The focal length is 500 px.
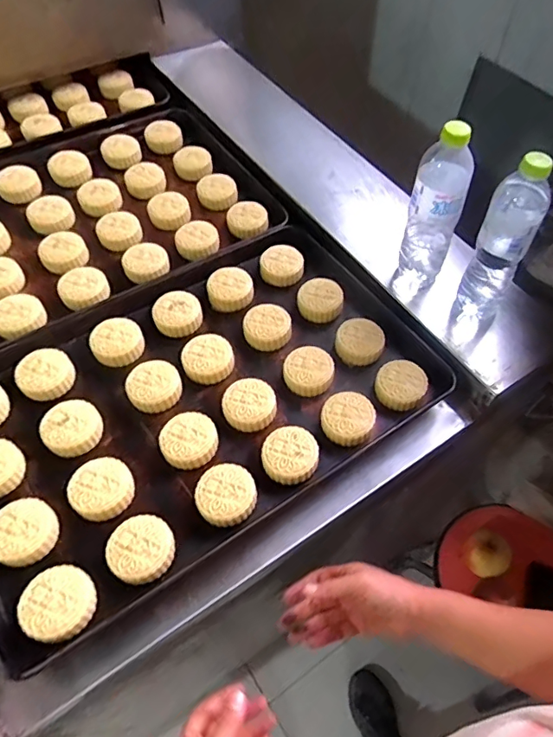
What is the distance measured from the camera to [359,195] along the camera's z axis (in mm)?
854

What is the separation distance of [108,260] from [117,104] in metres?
0.409

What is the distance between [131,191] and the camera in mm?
901

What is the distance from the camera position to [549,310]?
0.782 metres

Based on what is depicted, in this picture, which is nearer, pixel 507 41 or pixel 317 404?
pixel 317 404

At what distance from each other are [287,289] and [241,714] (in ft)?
1.817

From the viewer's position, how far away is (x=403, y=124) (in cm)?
159.9

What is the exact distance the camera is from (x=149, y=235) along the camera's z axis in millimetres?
875

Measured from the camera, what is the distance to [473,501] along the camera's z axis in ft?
4.060

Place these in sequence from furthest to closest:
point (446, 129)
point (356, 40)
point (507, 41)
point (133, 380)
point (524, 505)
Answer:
point (356, 40) > point (507, 41) > point (524, 505) > point (133, 380) > point (446, 129)

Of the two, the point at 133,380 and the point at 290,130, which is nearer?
the point at 133,380

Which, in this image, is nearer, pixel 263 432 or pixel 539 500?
pixel 263 432

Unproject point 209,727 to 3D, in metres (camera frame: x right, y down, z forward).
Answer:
(-0.062, 0.342, 0.464)

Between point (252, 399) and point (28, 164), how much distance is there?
0.612 meters

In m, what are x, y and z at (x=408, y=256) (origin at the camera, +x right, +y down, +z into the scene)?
(0.192, -0.160, 0.709)

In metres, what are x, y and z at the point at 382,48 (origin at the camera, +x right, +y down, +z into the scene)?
(0.318, -0.947, 1.496)

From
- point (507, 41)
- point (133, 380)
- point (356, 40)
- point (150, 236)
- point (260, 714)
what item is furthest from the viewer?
point (356, 40)

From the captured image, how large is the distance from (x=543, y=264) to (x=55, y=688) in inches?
35.59

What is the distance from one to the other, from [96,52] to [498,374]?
968mm

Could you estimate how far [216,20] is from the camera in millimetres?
1100

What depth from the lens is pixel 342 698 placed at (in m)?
1.201

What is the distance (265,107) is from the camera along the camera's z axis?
1071mm

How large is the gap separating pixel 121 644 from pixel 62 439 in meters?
0.242
